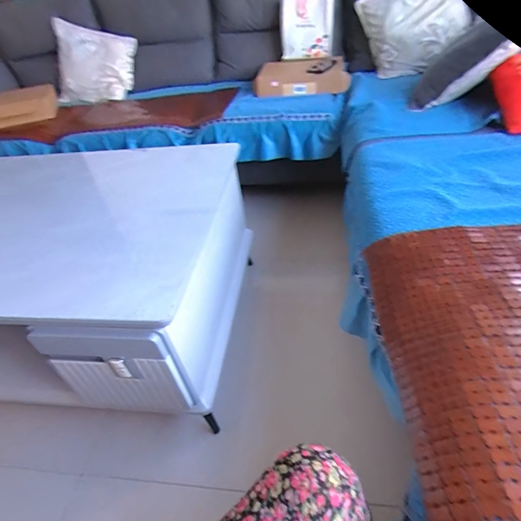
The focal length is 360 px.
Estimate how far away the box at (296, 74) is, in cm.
155.2
